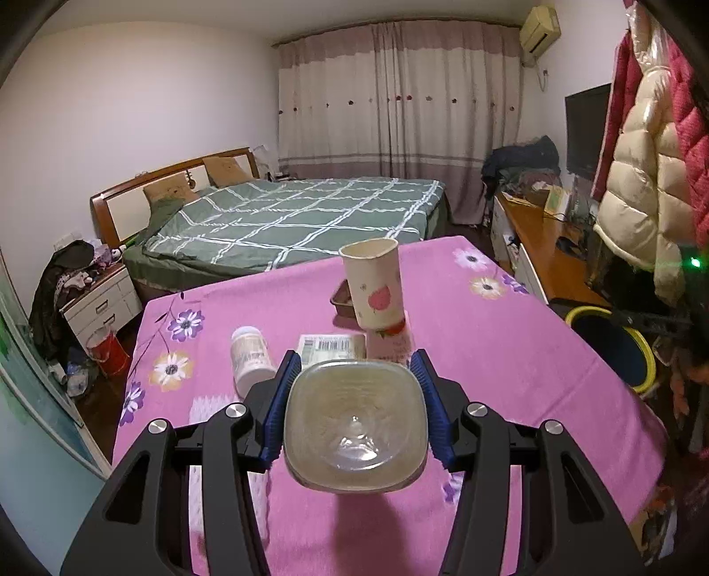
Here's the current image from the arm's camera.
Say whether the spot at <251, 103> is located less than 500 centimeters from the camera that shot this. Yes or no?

yes

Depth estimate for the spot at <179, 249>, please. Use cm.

about 122.7 centimeters

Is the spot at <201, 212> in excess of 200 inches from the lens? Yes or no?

no

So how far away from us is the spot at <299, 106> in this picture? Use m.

about 2.845 meters

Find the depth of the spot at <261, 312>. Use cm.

about 38.5 centimeters

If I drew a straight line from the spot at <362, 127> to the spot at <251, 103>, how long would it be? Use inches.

about 54.8 inches

